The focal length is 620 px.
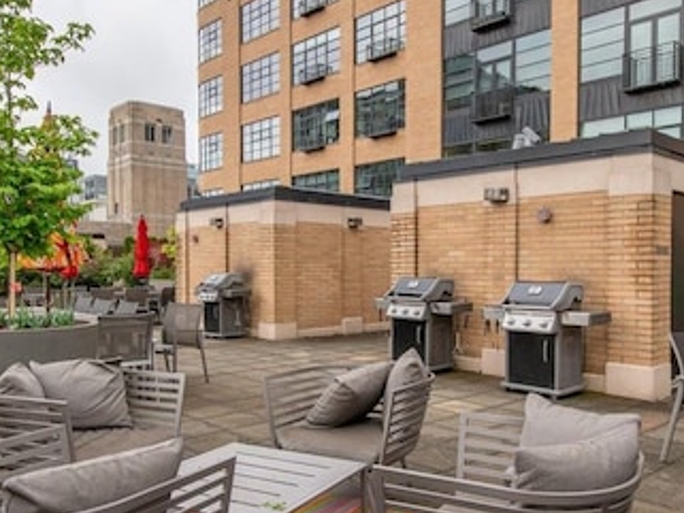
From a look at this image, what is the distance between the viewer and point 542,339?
22.6 ft

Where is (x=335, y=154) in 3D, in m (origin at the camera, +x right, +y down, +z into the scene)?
(-0.16, -4.12, 24.78)

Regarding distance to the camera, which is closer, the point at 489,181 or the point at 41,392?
the point at 41,392

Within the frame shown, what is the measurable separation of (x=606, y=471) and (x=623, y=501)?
10 cm

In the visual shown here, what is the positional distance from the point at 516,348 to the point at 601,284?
1.25m

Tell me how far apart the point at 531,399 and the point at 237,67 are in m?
29.9

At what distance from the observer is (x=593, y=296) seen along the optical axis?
23.3 ft

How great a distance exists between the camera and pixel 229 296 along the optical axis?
40.7 feet

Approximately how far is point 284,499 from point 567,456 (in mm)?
1387

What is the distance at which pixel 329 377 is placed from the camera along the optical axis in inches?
173

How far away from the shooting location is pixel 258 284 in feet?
40.8

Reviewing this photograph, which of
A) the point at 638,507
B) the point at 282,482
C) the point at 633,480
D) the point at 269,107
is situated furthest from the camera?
the point at 269,107

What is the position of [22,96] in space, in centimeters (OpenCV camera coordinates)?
(-301, -153, 608)

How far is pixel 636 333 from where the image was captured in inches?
263

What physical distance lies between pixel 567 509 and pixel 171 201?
2383 inches

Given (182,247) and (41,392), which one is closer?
(41,392)

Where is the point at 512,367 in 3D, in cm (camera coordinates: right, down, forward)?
(203, 130, 716)

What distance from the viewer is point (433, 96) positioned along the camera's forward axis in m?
20.6

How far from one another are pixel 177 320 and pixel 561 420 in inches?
250

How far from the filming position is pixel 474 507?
2.07 meters

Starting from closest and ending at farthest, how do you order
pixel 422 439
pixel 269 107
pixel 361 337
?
pixel 422 439 < pixel 361 337 < pixel 269 107

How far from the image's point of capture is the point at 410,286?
8545 millimetres

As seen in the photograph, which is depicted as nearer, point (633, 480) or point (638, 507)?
point (633, 480)
